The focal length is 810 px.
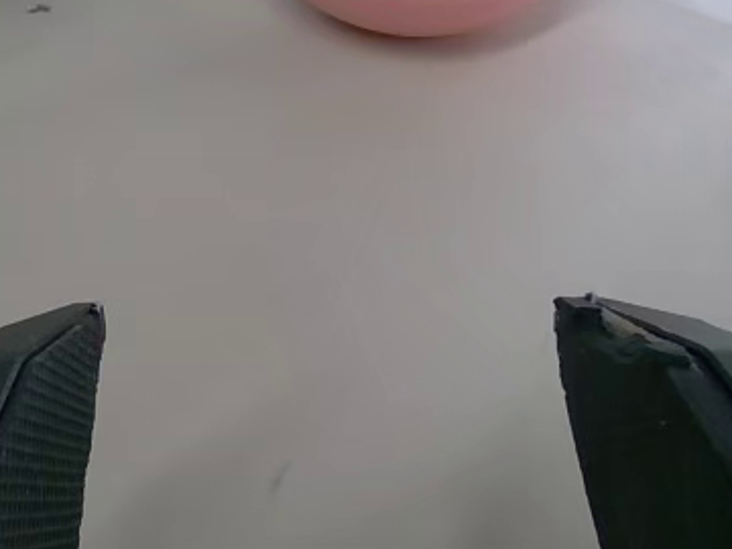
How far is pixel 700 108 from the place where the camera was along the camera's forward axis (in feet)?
0.98

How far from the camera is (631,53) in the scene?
322 mm

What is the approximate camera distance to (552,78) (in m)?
0.30

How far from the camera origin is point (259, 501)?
0.493ft

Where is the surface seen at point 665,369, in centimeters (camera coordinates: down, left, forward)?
(0.9, -2.8, 7.9)

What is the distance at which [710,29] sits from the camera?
0.35 m

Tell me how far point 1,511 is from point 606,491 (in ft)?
0.20

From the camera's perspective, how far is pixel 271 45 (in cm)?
29.2

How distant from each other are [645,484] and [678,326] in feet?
0.05

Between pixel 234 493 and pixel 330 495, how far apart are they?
18 millimetres

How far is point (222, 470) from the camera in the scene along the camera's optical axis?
0.15 metres

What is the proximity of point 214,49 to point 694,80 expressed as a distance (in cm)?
18.0

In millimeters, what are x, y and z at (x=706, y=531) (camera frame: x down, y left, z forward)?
(22, -28, 73)

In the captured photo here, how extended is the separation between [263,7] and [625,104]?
141mm

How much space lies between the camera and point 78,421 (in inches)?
3.50

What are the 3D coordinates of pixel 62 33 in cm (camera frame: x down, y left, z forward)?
(-9.0, 11.3, 28.2)

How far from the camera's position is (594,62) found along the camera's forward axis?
31.4cm

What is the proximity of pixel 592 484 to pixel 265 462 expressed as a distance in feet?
0.26
